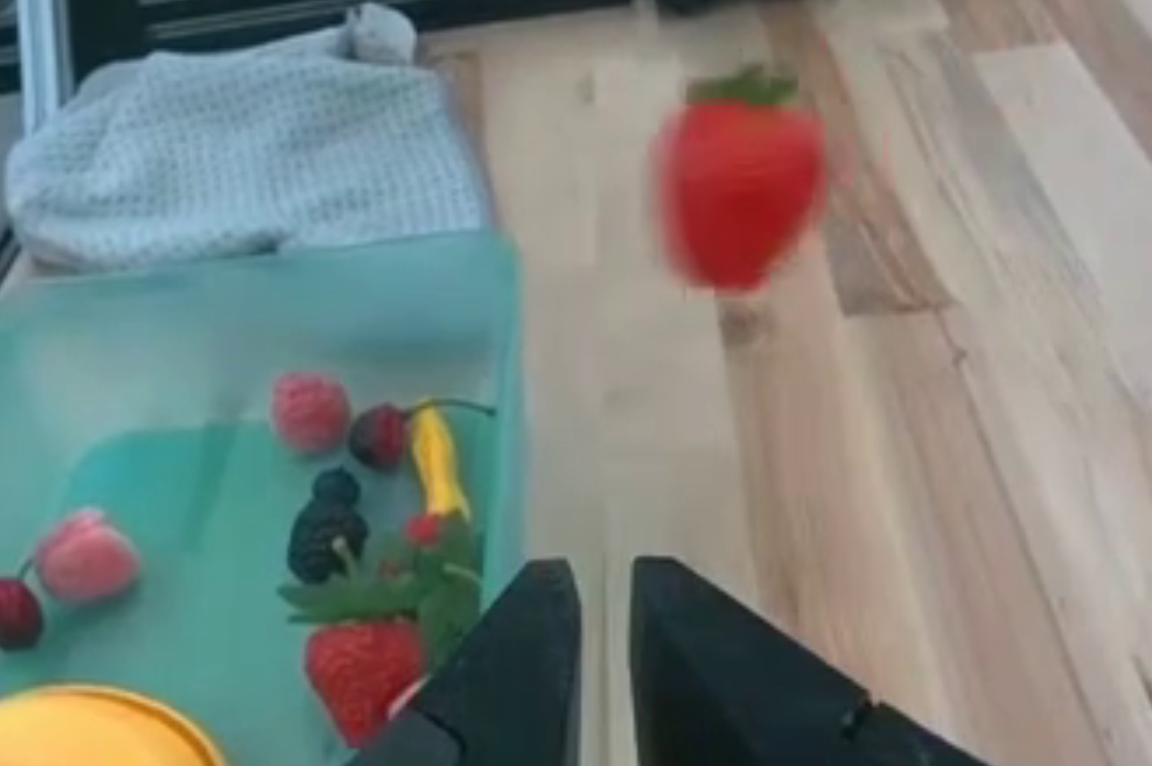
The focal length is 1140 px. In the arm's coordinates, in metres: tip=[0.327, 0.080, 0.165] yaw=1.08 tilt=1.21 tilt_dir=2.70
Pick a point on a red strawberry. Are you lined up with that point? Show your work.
Red strawberry: pixel (362, 655)
Going straight down, the gripper lands: below the image
Offset right in the image: about -0.057 m
Offset up in the image: about 0.084 m
Image right, in the arm's axes = (cos(yaw), sin(yaw)) = (cos(1.08), sin(1.08)) = (0.471, 0.882)
Image up, in the arm's axes = (-sin(yaw), cos(yaw)) = (-0.882, 0.471)
Move = offset right * image right + offset up * image up = -0.057 * (0.471, 0.882) + 0.084 * (-0.882, 0.471) = (-0.101, -0.011) m
Target = tip + move = (0.327, 0.080) + (-0.101, -0.011) = (0.226, 0.069) m
Distance to move = sqrt((-0.101)^2 + (-0.011)^2) = 0.102 m
Lined up (within 0.02 m)? 0.102 >= 0.02, so no
